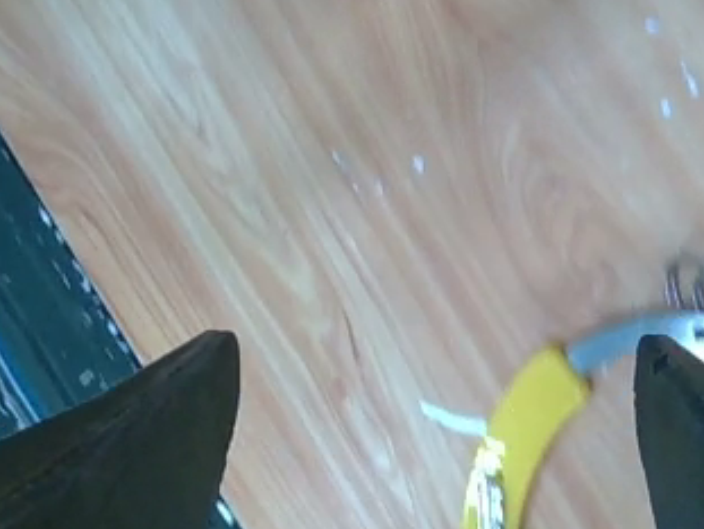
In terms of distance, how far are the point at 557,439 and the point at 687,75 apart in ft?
0.329

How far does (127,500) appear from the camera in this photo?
108 millimetres

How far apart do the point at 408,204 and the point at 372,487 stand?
0.092 metres

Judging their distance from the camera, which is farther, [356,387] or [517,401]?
[356,387]

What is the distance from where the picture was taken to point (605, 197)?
20.2cm

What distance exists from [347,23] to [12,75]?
0.139 m

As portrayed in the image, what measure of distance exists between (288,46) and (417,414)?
10.9 centimetres

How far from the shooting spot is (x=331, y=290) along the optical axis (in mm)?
258

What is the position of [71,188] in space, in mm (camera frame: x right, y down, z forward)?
(-93, -26, 310)

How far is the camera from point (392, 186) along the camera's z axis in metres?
0.235

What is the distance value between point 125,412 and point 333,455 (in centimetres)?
17.3

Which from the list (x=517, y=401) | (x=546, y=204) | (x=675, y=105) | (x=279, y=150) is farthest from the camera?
(x=279, y=150)

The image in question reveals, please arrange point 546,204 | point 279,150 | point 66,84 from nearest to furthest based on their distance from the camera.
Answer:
point 546,204 < point 279,150 < point 66,84

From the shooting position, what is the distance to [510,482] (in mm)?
241

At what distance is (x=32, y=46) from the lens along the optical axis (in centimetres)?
30.0

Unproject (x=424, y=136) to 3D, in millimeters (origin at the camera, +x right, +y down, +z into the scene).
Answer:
(19, -33, 225)

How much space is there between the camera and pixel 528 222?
0.215m

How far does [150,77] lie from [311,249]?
73 millimetres

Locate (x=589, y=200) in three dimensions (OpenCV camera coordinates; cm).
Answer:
(5.7, -1.5, 20.4)

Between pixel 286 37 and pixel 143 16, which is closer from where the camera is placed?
pixel 286 37

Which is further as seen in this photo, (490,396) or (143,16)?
(143,16)

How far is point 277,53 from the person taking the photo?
0.244m

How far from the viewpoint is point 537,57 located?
20.1 centimetres
